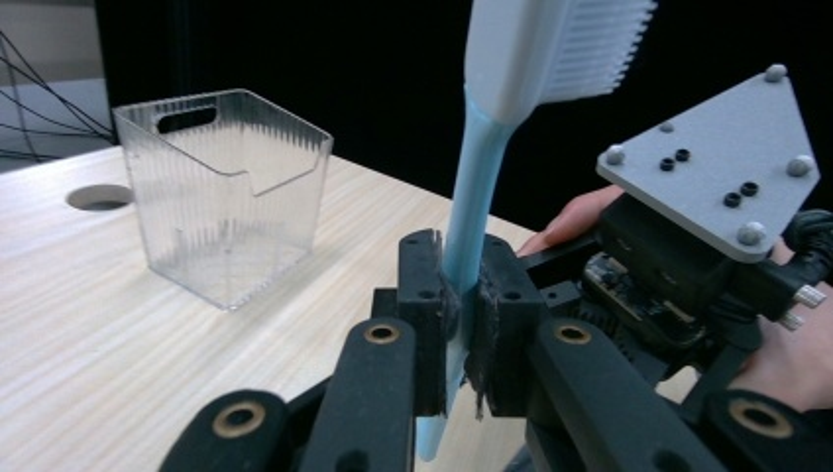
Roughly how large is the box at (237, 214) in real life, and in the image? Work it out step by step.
Actual span ≈ 15.2 cm
Edges: (217, 92), (251, 294)
Span in pixels = √((251 − 217)² + (294 − 92)²) = 205 px
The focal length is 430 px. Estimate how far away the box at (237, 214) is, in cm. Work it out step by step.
Depth = focal length × actual span / span in pixels = 430 × 15.2 / 205 = 31.9 cm
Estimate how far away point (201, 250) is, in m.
0.272
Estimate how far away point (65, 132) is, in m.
1.744
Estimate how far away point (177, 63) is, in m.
1.177
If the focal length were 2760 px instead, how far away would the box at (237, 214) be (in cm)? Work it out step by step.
Depth = focal length × actual span / span in pixels = 2760 × 15.2 / 205 = 204.6 cm
